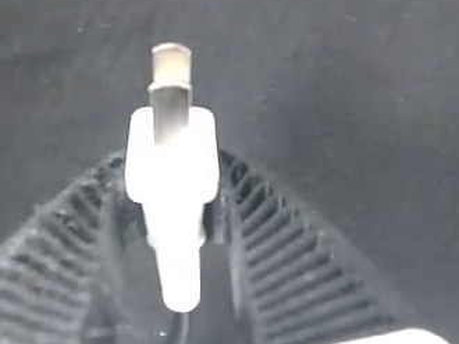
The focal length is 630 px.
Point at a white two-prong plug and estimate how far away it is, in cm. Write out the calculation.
Pixel: (171, 153)
Opposite edges: (125, 178), (219, 178)
Apparent size = 219 - 125 = 94 px
Real size: about 1.7 cm
Distance from the camera = focal length * real size / apparent size = 630 * 1.7 / 94 = 11.4 cm
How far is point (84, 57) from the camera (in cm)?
17.0
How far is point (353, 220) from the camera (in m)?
0.173
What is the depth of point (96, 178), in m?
0.113
